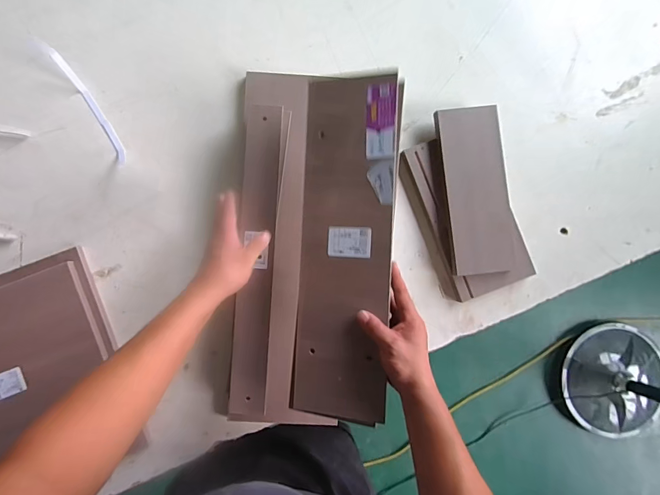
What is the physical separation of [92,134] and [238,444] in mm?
641

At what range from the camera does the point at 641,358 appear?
2.28 meters

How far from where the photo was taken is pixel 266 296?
2.031 ft

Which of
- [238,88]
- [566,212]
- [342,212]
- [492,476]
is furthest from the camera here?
[492,476]

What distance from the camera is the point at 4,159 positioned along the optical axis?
63.9 centimetres

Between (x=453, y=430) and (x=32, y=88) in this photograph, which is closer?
(x=453, y=430)

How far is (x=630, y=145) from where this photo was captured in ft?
2.87

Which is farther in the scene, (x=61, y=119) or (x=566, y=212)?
(x=566, y=212)

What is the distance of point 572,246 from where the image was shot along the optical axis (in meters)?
0.85

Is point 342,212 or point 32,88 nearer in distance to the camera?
point 342,212

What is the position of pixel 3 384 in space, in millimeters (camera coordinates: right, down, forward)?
(-569, 239, 584)

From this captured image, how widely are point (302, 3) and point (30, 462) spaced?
0.83 meters

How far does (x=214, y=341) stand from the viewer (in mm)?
668

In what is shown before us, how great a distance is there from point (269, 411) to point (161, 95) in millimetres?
612

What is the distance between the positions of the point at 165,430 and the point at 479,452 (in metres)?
1.73

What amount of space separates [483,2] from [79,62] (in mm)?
824

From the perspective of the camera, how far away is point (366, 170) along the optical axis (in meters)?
0.55

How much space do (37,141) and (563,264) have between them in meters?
1.08

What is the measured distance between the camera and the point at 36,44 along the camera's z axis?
64.0 centimetres

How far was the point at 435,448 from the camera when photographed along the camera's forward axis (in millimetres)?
473

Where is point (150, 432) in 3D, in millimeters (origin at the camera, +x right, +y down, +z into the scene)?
(-334, 344, 653)

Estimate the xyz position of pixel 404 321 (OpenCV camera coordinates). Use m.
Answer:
(0.100, 0.103, 0.531)

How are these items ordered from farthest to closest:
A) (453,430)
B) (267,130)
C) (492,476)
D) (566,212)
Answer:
1. (492,476)
2. (566,212)
3. (267,130)
4. (453,430)
